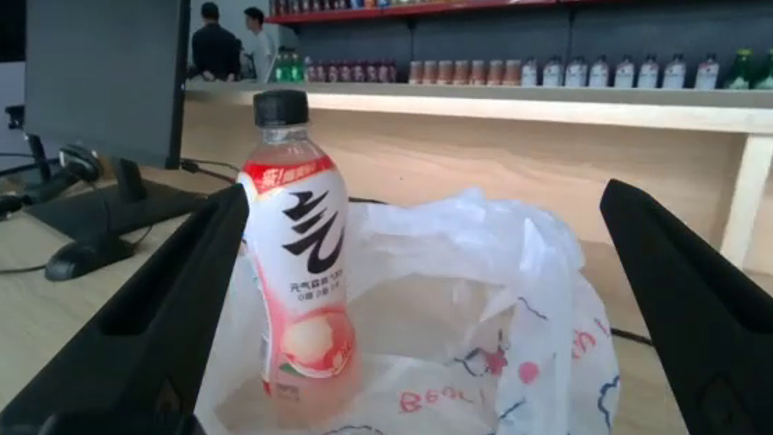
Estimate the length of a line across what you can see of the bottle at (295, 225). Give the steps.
Real size ≈ 19.6 cm
Opposite edges: (286, 89), (309, 403)
Size in pixels = sqrt((309 - 286)^2 + (403 - 89)^2) = 315 px
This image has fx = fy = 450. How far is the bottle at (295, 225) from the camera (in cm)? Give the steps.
Depth = focal length * real size / size in pixels = 450 * 19.6 / 315 = 28.0 cm
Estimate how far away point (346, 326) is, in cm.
30.0
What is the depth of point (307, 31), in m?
2.557
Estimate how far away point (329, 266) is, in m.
0.274
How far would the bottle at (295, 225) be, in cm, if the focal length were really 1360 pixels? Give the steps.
Depth = focal length * real size / size in pixels = 1360 * 19.6 / 315 = 84.6 cm
